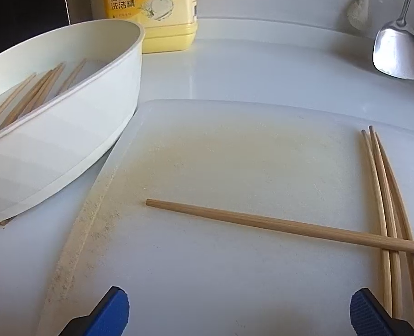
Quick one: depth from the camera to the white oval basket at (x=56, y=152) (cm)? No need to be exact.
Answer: approx. 17 cm
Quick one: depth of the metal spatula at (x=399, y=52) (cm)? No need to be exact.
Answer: approx. 34 cm
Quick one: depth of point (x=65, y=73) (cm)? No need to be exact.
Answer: approx. 32 cm
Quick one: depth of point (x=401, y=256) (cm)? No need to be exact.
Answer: approx. 13 cm
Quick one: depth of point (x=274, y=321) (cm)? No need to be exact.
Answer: approx. 11 cm
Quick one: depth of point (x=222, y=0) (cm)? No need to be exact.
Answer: approx. 41 cm
